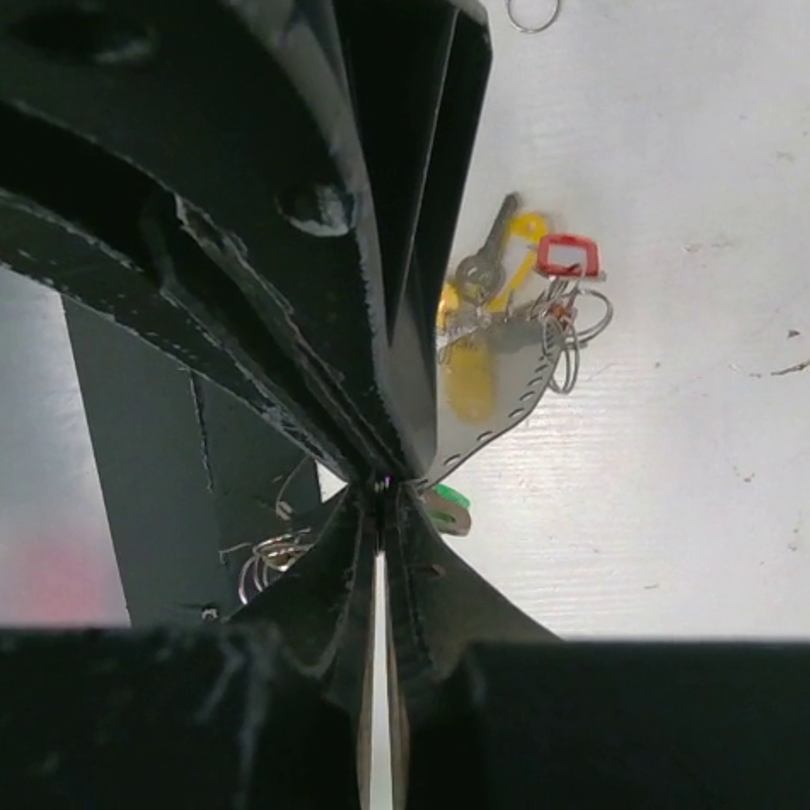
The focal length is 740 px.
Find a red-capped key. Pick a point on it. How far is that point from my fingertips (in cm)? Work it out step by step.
Where the fingertips would meet: pixel (382, 495), depth ≈ 14.9 cm
Red-capped key: pixel (565, 251), depth ≈ 33.7 cm
Ahead = object depth − fingertip depth = 33.7 − 14.9 = 18.8 cm
Right of the fingertips ≈ 8.2 cm
Down from the fingertips ≈ -8.9 cm
Total distance = √(ahead² + right² + down²) = √(18.8² + 8.2² + (-8.9)²) = 22.4 cm
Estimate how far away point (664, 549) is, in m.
0.366
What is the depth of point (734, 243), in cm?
32.4
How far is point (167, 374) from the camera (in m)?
0.386
